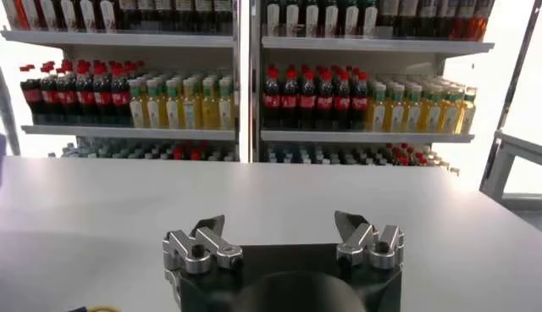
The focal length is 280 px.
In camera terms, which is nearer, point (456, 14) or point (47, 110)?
point (456, 14)

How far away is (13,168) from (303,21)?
3.228ft

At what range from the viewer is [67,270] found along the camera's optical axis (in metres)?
0.322

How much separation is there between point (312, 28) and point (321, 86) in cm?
21.9

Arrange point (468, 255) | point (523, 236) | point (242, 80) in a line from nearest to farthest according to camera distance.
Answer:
point (468, 255)
point (523, 236)
point (242, 80)

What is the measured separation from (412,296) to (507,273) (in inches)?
5.29

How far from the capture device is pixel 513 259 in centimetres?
35.1

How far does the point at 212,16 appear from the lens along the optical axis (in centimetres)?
106.4

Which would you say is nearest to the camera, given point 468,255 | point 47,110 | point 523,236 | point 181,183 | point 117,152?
point 468,255

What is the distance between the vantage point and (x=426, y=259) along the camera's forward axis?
1.144ft

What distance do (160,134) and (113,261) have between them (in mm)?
880

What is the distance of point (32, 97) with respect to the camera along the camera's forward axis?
1.122 metres

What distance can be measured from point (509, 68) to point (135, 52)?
165.4 centimetres

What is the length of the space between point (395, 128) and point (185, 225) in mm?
998

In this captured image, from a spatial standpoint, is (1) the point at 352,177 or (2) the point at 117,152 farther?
(2) the point at 117,152

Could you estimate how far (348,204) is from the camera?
474 mm

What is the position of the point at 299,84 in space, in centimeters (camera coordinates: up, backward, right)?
(30.4, -113.7, 10.2)

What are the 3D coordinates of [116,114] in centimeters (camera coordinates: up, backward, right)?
(18.7, -115.4, -65.2)

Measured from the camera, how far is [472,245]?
1.238ft

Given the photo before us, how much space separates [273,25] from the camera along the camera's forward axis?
1055 mm

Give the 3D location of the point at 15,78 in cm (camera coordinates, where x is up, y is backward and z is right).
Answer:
(50.4, -174.0, -161.2)

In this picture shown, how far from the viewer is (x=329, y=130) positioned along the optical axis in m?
1.161

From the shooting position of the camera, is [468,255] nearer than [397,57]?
Yes
